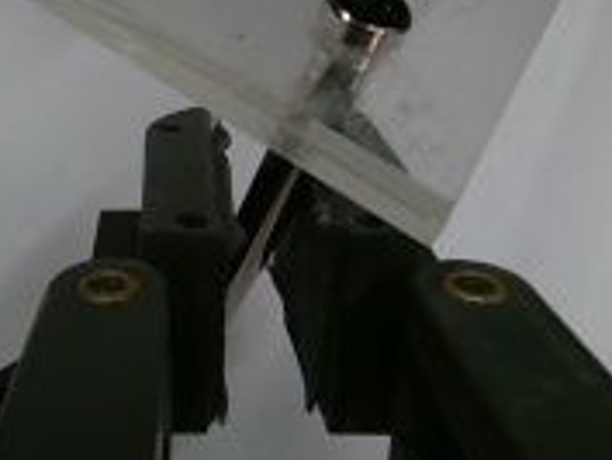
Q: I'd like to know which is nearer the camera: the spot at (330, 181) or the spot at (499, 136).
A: The spot at (330, 181), by the look of it.
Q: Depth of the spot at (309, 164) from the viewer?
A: Roughly 0.090 metres.
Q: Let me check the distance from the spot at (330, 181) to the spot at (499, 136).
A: roughly 0.081 metres
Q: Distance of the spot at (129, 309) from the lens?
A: Somewhere near 0.068 metres.
